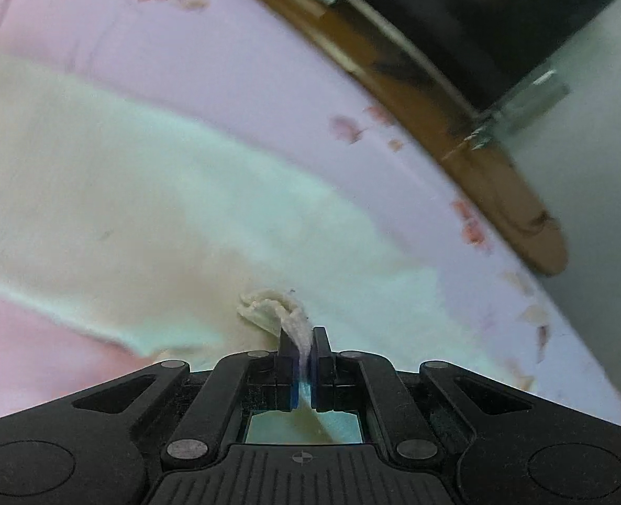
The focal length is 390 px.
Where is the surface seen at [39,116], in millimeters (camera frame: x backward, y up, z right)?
(-149, 66, -132)

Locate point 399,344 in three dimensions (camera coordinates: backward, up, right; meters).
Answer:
(-0.223, -0.054, 0.052)

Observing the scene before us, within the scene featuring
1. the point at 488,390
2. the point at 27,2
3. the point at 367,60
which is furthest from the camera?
the point at 367,60

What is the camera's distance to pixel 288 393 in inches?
4.05

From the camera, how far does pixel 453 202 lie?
0.38m

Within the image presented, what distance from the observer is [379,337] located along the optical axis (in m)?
0.21

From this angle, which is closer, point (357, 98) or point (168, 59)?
point (168, 59)

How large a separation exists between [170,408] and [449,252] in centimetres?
28.9

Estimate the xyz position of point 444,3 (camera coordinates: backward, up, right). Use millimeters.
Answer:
(-627, 486, 266)

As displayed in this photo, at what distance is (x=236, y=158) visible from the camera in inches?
8.56

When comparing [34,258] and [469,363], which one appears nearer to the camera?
[34,258]

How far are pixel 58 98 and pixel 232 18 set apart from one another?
0.659 feet

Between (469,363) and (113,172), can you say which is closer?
(113,172)

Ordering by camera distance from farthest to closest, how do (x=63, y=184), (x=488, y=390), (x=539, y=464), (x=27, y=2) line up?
(x=27, y=2), (x=63, y=184), (x=488, y=390), (x=539, y=464)

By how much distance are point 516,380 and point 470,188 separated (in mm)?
459

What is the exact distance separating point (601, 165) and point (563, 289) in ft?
1.46

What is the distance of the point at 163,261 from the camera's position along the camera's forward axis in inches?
6.23

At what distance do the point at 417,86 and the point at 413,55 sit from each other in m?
0.07

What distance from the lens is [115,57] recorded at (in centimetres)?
19.8

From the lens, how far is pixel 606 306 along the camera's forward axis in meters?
1.07

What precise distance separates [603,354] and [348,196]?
1496 mm

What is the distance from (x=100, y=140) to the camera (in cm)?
16.7

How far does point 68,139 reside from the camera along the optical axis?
0.15 meters
